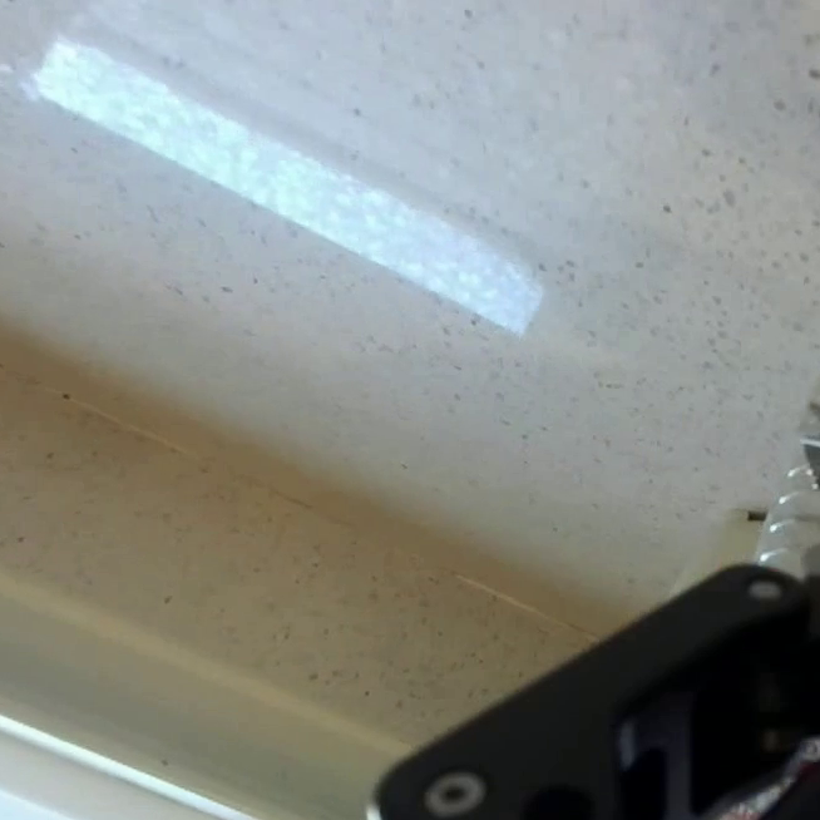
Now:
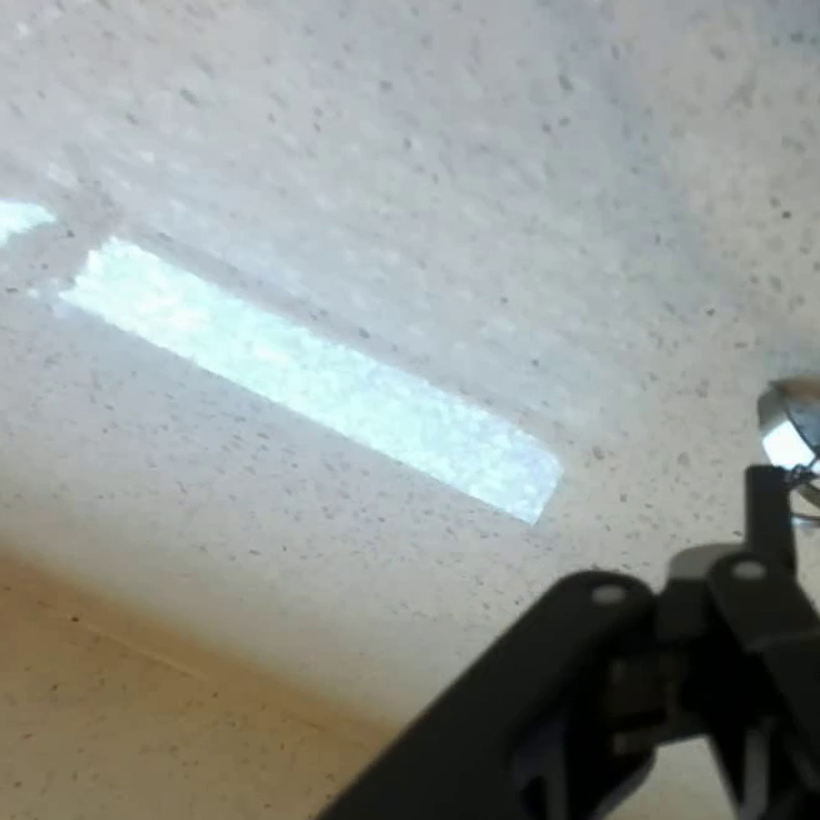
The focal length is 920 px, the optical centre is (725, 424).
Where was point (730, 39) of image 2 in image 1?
out of view
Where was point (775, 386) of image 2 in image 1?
moved
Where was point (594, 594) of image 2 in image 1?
on the gripper
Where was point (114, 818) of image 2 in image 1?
[113, 573]
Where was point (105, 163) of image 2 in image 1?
out of view
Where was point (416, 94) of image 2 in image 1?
out of view
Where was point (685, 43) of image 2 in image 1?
out of view
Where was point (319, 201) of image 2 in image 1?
out of view
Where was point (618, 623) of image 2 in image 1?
on the gripper
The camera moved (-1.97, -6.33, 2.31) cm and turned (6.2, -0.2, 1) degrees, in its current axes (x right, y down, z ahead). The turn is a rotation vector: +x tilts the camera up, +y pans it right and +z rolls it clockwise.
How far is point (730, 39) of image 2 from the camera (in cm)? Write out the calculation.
In image 1: out of view, so can't triangulate
Depth ~ 15.1 cm
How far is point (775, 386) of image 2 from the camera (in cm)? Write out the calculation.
In image 1: it moved, so can't triangulate
Depth ~ 20.7 cm
